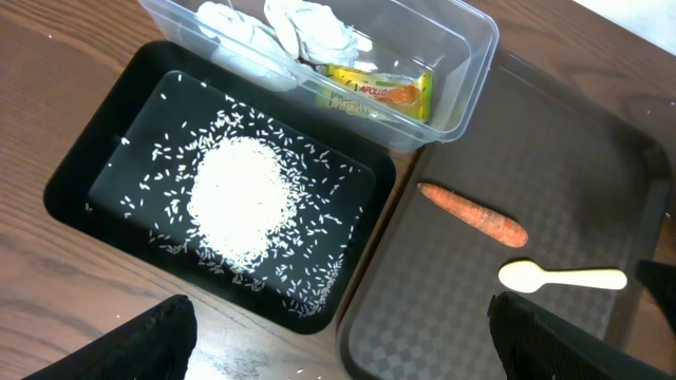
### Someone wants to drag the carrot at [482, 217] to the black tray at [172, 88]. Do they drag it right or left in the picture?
left

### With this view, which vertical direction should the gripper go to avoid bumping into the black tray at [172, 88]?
down

